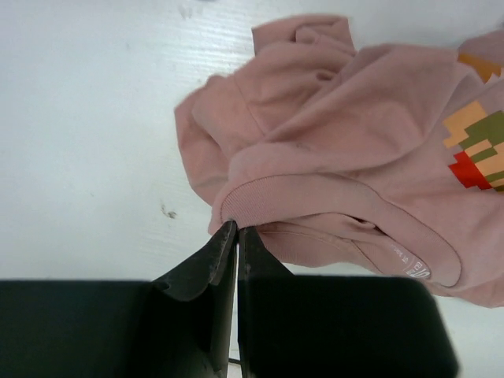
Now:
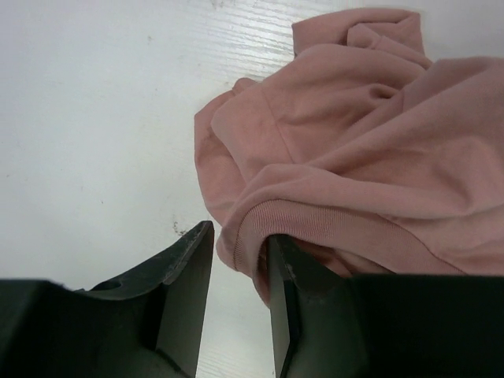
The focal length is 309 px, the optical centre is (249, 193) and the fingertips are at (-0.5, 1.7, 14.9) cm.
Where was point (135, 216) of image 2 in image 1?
[126, 204]
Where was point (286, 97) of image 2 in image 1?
[253, 84]
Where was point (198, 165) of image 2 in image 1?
[182, 151]
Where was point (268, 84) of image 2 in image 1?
[238, 75]
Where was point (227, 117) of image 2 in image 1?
[206, 104]
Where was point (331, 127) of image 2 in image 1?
[290, 104]
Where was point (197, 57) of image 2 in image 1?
[171, 60]
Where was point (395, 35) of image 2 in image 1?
[331, 34]
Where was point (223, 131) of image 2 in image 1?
[203, 116]
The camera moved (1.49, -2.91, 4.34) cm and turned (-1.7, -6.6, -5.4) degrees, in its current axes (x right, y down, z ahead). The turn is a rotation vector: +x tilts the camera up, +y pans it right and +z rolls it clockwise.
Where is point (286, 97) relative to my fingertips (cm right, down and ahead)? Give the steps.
Match in image 1: (253, 84)
Lens distortion: small
Corrected for the turn = (253, 84) rotated by (1.7, 6.6, 5.4) degrees = (300, 75)
Parallax in y = 75 − 97 = -22 px
Pixels from centre = 75 − 193 = -118 px
Depth = (focal length × move down − pixels from centre × move ahead) ÷ parallax = (309 × (-2.91) − (-118) × 4.34) ÷ (-22) = (-899.19 − (-512.12)) ÷ (-22) = -387.07 ÷ (-22) = 17.6 cm
Right of the camera = (x − centre x) × depth ÷ focal length = (286 − 249) × 17.6 ÷ 309 = 2.1 cm
Down from the camera = (y − centre y) × depth ÷ focal length = (97 − 193) × 17.6 ÷ 309 = -5.5 cm
From the fingertips = (right, down, depth) − fingertips = (2.1, -5.5, 17.6) − (-0.5, 1.7, 14.9) = (2.6, -7.2, 2.7) cm
Is that point where the fingertips would close? no
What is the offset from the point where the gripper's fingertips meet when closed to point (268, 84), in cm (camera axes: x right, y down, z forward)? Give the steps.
Match in image 1: (238, 75)
Lens distortion: small
Corrected for the turn = (238, 75) rotated by (1.7, 6.6, 5.4) degrees = (285, 65)
Parallax in y = 65 − 84 = -19 px
Pixels from centre = 65 − 193 = -128 px
Depth = (focal length × move down − pixels from centre × move ahead) ÷ parallax = (309 × (-2.91) − (-128) × 4.34) ÷ (-19) = (-899.19 − (-555.52)) ÷ (-19) = -343.67 ÷ (-19) = 18.1 cm
Right of the camera = (x − centre x) × depth ÷ focal length = (268 − 249) × 18.1 ÷ 309 = 1.1 cm
Down from the camera = (y − centre y) × depth ÷ focal length = (84 − 193) × 18.1 ÷ 309 = -6.4 cm
From the fingertips = (right, down, depth) − fingertips = (1.1, -6.4, 18.1) − (-0.5, 1.7, 14.9) = (1.6, -8.1, 3.2) cm
Is that point where the fingertips would close? no
